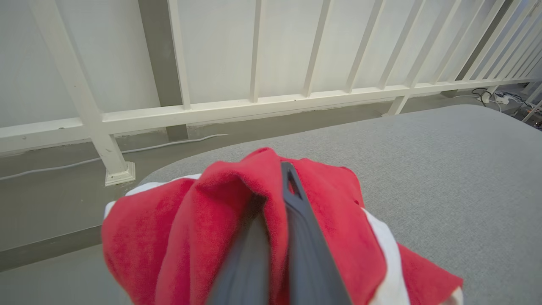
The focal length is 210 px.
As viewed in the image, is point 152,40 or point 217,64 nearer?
point 152,40

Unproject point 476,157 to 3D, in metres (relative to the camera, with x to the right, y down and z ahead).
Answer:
(0.331, 0.010, 0.320)

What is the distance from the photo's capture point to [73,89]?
413mm

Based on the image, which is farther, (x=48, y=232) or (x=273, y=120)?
(x=273, y=120)

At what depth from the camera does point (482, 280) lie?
0.173 meters

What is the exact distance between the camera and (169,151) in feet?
2.041

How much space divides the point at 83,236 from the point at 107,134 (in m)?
0.248

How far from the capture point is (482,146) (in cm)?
35.0

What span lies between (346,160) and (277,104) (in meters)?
0.438

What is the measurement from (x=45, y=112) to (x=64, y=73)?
107 mm

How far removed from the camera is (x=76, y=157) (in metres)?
0.544

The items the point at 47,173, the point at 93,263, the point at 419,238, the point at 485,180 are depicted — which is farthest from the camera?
the point at 47,173

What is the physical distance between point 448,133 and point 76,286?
0.784 meters

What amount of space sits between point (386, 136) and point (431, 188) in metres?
0.103

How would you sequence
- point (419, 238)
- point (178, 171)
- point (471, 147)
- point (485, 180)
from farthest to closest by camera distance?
1. point (471, 147)
2. point (485, 180)
3. point (178, 171)
4. point (419, 238)

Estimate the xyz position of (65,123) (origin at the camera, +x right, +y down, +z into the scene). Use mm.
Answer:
(-457, -62, 444)

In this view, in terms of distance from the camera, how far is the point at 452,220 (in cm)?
21.9

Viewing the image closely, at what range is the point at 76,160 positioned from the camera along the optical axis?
0.538 meters

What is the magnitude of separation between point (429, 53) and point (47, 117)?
4.055 ft

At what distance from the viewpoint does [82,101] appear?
438mm

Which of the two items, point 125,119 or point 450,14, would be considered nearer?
point 125,119

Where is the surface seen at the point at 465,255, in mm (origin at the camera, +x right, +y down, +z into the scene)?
(187, 100, 189)

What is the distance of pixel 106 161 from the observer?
54.0 centimetres
